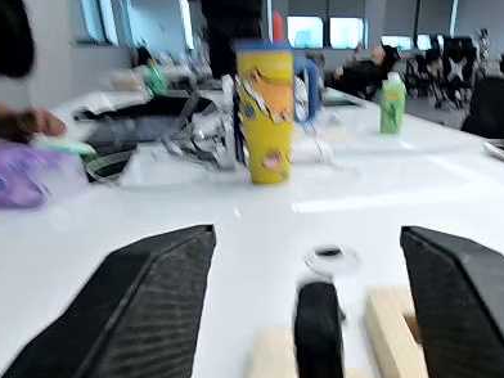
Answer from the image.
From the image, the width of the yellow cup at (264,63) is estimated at 81 millimeters.
